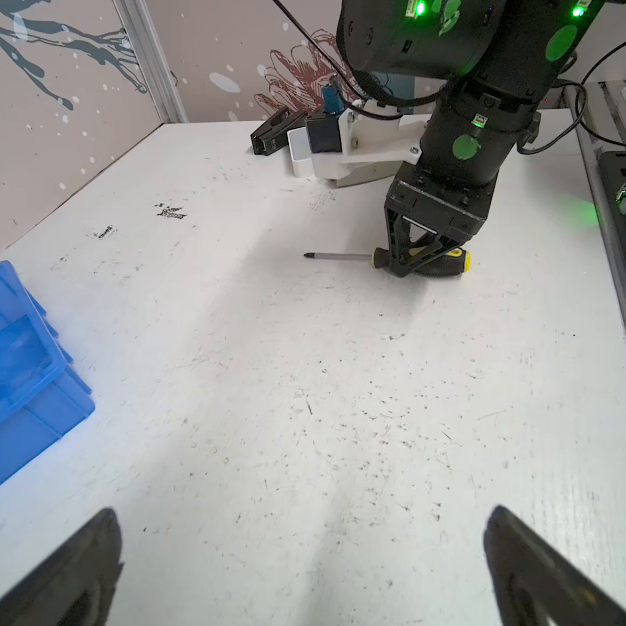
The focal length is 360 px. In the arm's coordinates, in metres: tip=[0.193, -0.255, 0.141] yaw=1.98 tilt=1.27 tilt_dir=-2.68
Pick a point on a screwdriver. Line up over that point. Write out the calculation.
Screwdriver: pixel (454, 263)
Where the gripper would land: (346, 613)
Gap right in the picture ≈ 0.117 m
Gap up in the picture ≈ 0.222 m
Picture right, in the arm's axes = (cos(yaw), sin(yaw)) = (cos(1.98), sin(1.98)) = (-0.398, 0.917)
Picture up, in the arm's axes = (-sin(yaw), cos(yaw)) = (-0.917, -0.398)
Move = gap right × picture right + gap up × picture up = 0.117 × (-0.398, 0.917) + 0.222 × (-0.917, -0.398) = (-0.250, 0.019) m
Target = tip + move = (0.193, -0.255) + (-0.250, 0.019) = (-0.057, -0.236) m
Length of the move = √((-0.250)² + 0.019²) = 0.251 m
Already lined up (within 0.02 m)? 0.251 ≥ 0.02, so no
